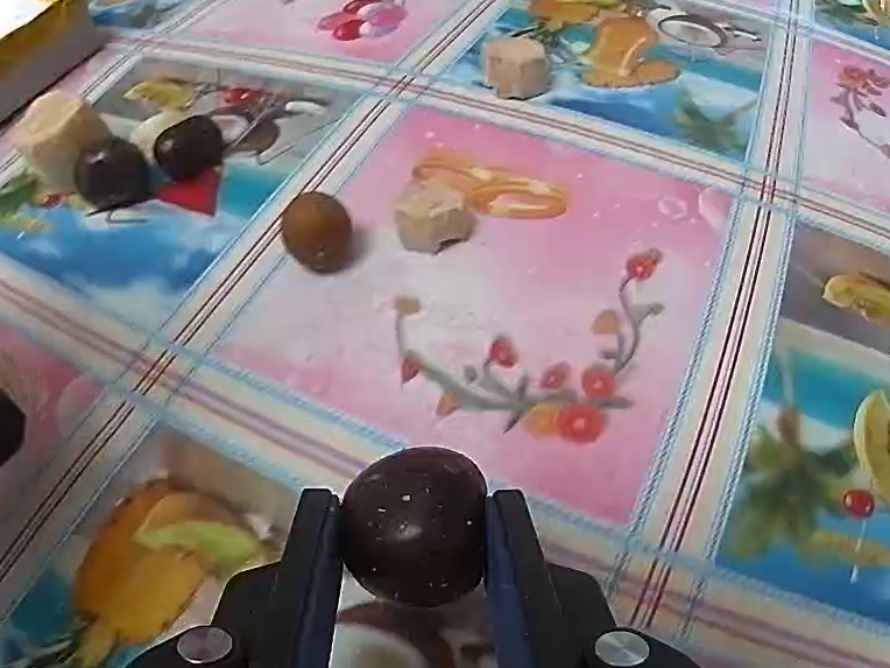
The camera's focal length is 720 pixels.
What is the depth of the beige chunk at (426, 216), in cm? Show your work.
Physical size ≈ 2.3 cm
Edges: (395, 216), (472, 216)
Apparent size = 472 - 395 = 77 px
Distance from the camera = focal length * physical size / apparent size = 720 * 2.3 / 77 = 21.5 cm
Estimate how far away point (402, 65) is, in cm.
28.2
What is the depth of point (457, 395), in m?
0.183
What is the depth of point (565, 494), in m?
0.163
